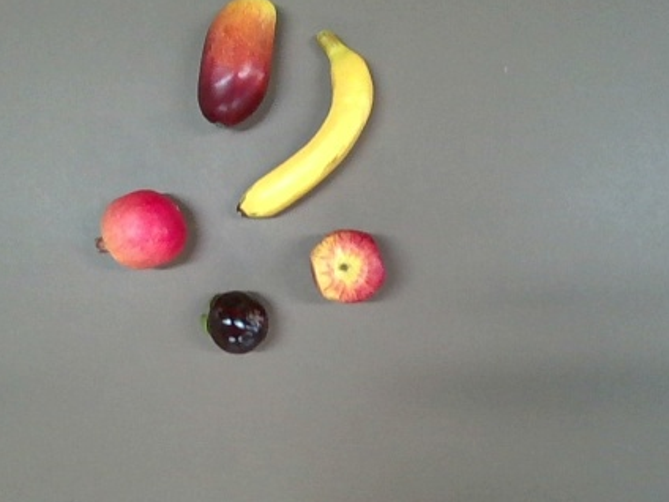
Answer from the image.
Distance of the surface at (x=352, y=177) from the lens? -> roughly 61.4 cm
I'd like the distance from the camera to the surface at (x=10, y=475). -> roughly 63.4 cm
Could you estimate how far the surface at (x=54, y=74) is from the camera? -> roughly 62.2 cm
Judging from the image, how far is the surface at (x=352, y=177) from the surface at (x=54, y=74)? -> roughly 32.1 cm
